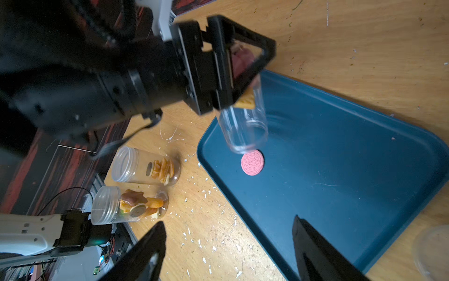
If a tool must reach the pink round cookie from the side facing the upended jar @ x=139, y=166, is that right or left, from the camera's view? -> Left
Suppose wrapping paper unrolled sideways across the frame reached the upended jar first and the pink round cookie second. Which edge, left or right, did it start at? -> Left
